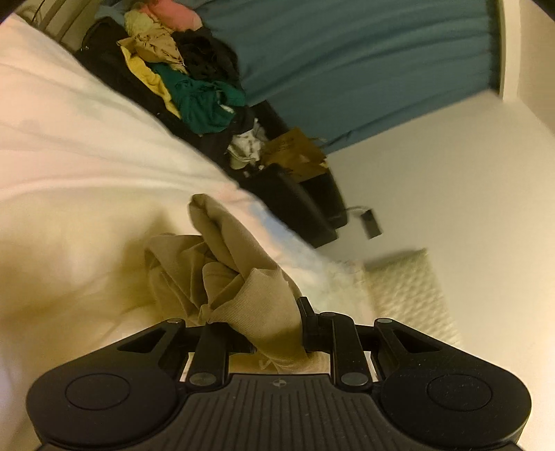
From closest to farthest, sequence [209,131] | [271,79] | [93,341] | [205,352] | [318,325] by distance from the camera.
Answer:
[205,352] → [318,325] → [93,341] → [209,131] → [271,79]

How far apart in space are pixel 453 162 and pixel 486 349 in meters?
1.16

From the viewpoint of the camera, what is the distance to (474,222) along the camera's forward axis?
1.19 meters

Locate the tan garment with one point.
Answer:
(243, 277)

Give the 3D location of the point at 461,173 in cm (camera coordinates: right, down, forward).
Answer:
(115.3, -39.8, 128.5)

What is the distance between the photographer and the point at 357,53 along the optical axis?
3.428 ft

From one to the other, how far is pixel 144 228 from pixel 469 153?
5.978ft

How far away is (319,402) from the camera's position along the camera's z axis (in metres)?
0.05

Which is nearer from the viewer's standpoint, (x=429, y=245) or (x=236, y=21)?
(x=236, y=21)

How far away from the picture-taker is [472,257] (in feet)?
3.75

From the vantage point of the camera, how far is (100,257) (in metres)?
0.19

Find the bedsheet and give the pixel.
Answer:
[69, 166]

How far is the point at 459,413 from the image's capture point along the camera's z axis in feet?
0.12

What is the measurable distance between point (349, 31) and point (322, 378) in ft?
4.74

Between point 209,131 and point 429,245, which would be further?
point 429,245

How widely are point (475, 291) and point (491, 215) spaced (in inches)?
18.54

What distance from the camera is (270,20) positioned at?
874 mm

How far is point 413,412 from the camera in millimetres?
41

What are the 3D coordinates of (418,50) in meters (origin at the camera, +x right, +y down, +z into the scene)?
(0.820, -1.101, 1.046)
